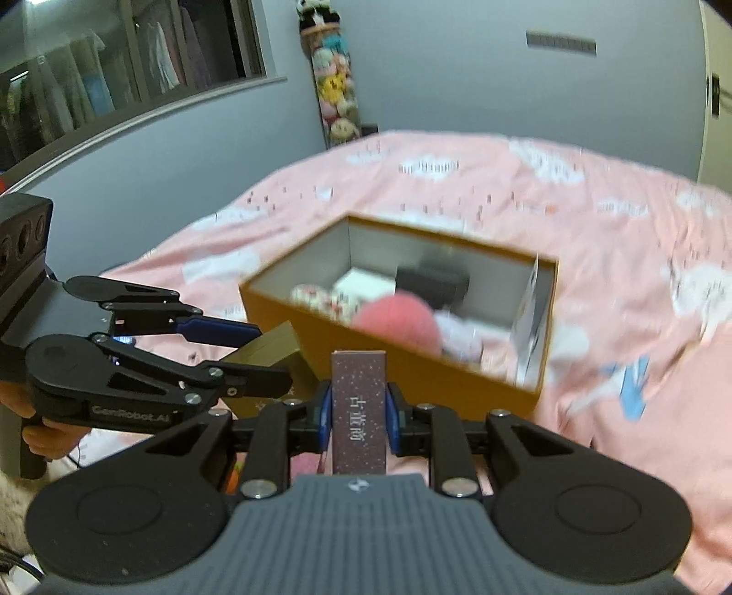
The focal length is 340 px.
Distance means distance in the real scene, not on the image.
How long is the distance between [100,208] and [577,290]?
1566mm

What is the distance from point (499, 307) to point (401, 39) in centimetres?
214.9

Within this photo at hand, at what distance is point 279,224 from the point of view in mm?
661

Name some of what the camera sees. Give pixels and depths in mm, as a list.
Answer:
- slim dark purple box (359, 393): 127 mm
- gold box (274, 340): 201 mm
- container (411, 379): 266 mm

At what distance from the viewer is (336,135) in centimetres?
216.7

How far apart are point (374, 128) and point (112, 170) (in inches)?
70.00

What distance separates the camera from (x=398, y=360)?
26.2 cm

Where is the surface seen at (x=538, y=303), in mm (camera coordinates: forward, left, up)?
(348, -200, 5)

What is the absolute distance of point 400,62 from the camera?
5.938ft

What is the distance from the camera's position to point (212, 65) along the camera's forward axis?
1.584 m

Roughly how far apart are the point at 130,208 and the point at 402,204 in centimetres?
123.3

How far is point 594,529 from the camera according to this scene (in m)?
0.037

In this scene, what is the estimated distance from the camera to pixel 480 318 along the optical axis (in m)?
0.437

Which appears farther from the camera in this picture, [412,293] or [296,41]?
[296,41]

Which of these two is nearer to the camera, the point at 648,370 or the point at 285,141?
the point at 648,370

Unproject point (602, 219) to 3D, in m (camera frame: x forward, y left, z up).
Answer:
(0.592, -0.529, 0.192)

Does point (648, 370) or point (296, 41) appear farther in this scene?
point (296, 41)

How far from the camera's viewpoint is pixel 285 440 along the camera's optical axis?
0.076m
